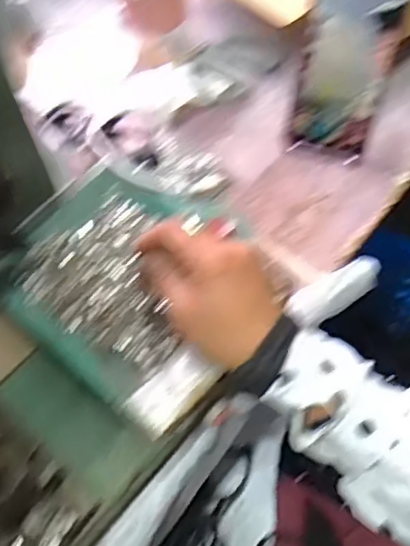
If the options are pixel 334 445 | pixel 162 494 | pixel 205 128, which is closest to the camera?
pixel 334 445

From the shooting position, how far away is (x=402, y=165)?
557 mm

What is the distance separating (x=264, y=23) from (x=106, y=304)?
0.36 metres

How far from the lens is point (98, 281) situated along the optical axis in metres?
0.43

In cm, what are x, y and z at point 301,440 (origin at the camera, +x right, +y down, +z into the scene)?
(5.8, 10.1, 35.2)

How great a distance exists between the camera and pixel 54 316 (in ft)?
1.33

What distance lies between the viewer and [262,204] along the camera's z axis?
0.54m

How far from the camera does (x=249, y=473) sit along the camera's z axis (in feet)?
1.80

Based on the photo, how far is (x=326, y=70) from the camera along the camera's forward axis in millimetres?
500

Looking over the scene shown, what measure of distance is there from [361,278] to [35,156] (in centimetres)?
28.7

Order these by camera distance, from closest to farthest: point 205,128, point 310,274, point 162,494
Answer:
point 162,494 → point 310,274 → point 205,128

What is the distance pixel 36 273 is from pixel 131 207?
0.294 feet

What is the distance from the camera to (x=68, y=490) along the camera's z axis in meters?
0.36

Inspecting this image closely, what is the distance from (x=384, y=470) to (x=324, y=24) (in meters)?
0.35

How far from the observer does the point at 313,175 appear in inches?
21.65

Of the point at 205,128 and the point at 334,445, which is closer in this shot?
the point at 334,445

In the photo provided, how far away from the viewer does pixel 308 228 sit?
517 millimetres

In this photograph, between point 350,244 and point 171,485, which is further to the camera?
point 350,244

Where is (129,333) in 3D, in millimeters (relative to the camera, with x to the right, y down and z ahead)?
(-53, 43, 410)

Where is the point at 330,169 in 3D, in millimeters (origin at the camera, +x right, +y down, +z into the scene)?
(118, -98, 546)

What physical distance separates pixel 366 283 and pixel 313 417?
0.20 metres

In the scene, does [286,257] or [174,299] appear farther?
[286,257]
